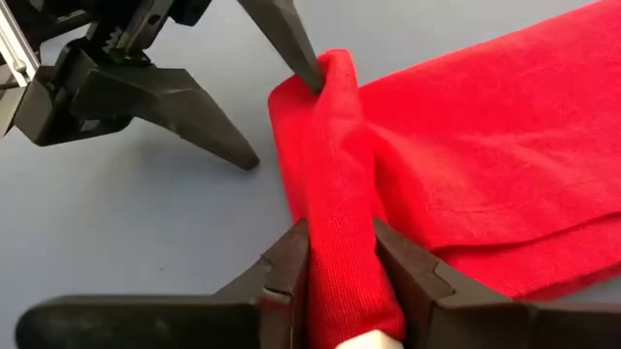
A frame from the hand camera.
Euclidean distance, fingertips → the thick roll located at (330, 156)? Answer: 27 mm
